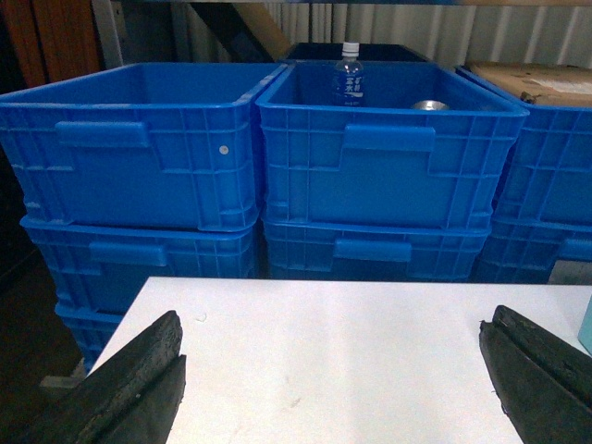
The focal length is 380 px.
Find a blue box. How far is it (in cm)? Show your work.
Position in the image: (383, 164)
Edge pixels: (265, 139), (509, 148)
Size in pixels = √((509 - 265)² + (148 - 139)²) = 244 px
Real size ≈ 29.3 cm
Depth = focal length · real size / size in pixels = 380 · 29.3 / 244 = 45.6 cm
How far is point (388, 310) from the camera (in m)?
0.442
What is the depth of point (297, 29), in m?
1.677
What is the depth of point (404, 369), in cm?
37.1
